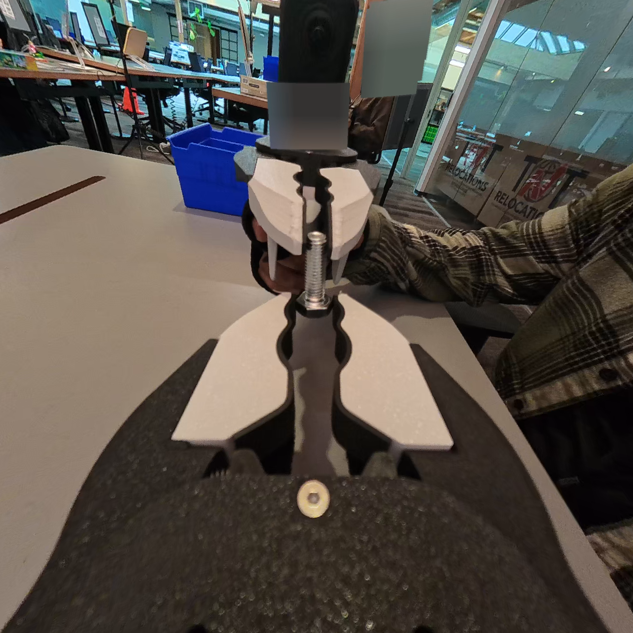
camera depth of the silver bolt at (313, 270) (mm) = 118
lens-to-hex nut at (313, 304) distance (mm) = 124
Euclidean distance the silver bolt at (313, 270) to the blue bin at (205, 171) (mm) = 401
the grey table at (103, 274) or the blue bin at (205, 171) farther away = blue bin
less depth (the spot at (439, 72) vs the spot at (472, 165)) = spot at (472, 165)
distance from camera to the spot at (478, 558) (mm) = 43
